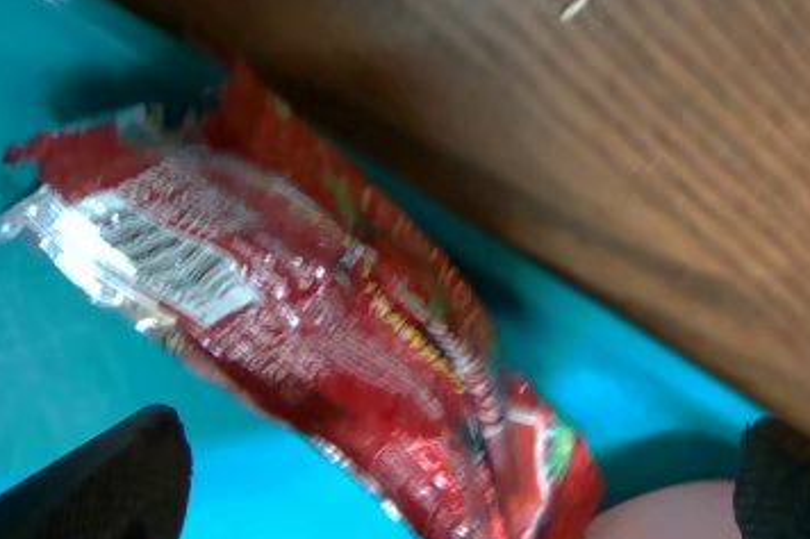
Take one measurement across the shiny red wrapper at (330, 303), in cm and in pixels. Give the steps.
Physical span ≈ 3.7 cm
Endpoints: (254, 406), (399, 210)
Span in pixels = sqrt((399 - 254)^2 + (406 - 210)^2) = 244 px
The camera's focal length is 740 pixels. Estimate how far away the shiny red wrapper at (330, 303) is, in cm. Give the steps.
Distance = focal length * physical span / span in pixels = 740 * 3.7 / 244 = 11.2 cm
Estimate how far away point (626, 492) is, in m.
0.18
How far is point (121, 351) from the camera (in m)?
0.13
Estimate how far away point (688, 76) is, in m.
0.14
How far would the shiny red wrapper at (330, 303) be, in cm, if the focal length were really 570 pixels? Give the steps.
Distance = focal length * physical span / span in pixels = 570 * 3.7 / 244 = 8.6 cm
